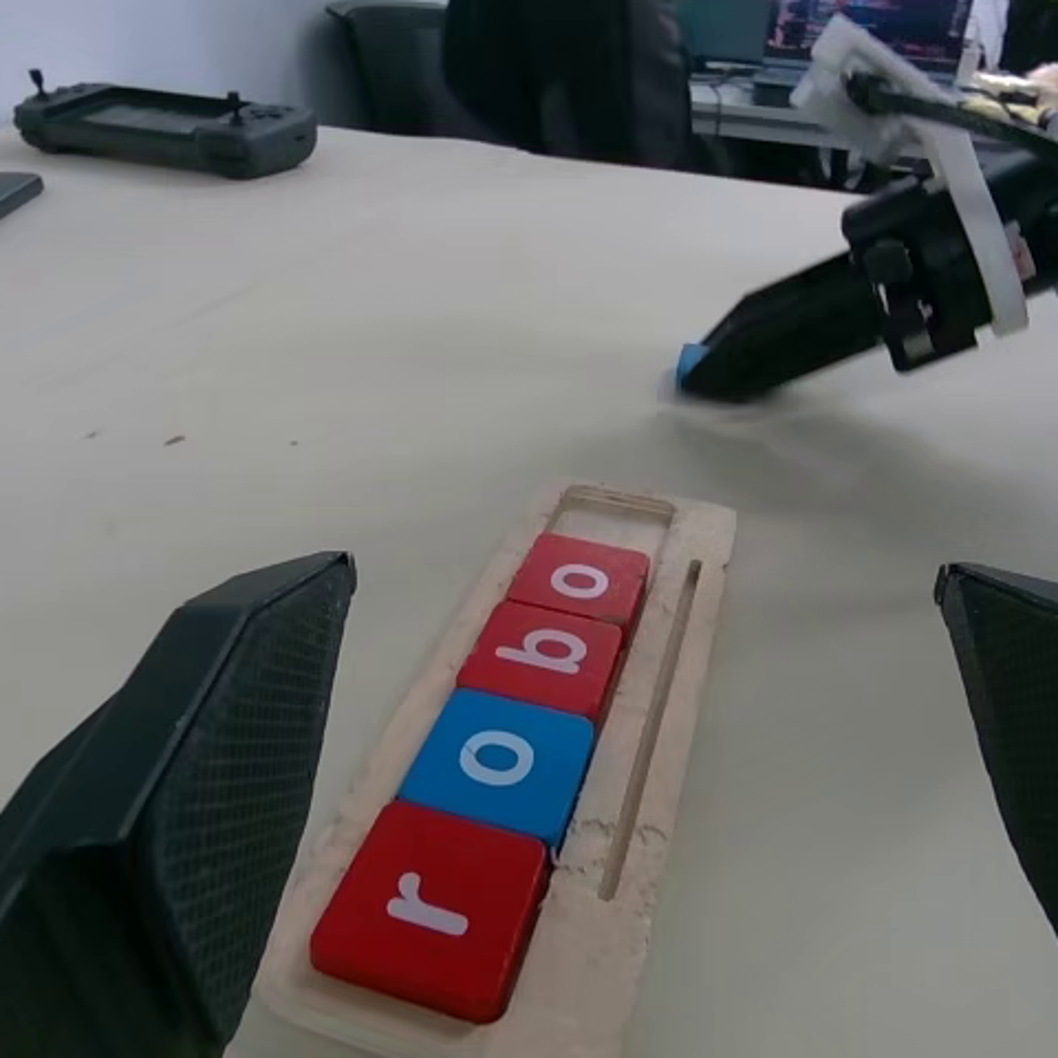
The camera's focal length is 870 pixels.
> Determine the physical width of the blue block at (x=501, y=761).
1.2 in
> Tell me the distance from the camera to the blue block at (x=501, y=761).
6.5 in
